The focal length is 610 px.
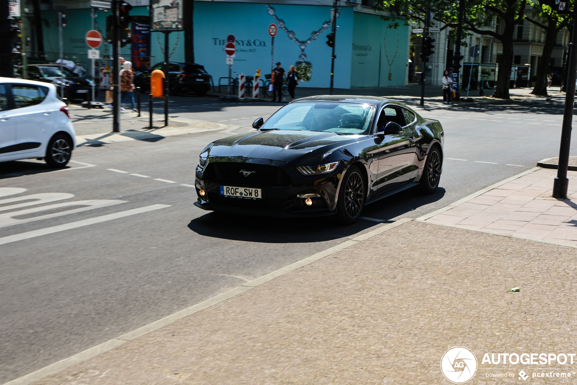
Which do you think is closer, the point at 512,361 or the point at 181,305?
the point at 512,361

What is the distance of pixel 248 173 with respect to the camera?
6711 millimetres

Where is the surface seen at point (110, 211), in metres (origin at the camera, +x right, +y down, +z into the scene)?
(-2.29, 0.25, 7.84)

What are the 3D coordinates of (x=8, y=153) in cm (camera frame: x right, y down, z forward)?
(-477, -66, 1043)

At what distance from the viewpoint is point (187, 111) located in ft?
76.0

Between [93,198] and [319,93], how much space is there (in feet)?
91.0

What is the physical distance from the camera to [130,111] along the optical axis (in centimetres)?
2175

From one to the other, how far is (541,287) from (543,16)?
39.6m

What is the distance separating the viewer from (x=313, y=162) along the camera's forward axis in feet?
21.9

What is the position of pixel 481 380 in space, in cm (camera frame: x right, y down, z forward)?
(106, 103, 336)

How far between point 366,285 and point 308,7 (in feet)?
122

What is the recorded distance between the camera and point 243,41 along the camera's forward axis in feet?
131

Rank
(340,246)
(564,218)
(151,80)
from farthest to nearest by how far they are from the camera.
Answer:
1. (151,80)
2. (564,218)
3. (340,246)

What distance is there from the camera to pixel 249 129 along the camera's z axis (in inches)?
711

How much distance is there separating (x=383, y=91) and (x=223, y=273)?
35.8 meters

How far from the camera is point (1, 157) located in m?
10.3

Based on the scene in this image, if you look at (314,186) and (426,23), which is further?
(426,23)

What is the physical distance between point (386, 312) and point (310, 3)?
37472 millimetres

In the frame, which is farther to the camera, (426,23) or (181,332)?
(426,23)

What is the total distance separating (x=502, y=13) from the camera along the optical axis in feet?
120

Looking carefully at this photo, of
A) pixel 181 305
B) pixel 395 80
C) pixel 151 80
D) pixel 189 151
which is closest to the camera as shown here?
pixel 181 305

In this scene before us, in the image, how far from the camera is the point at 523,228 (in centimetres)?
695

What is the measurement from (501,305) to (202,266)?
2.59 metres
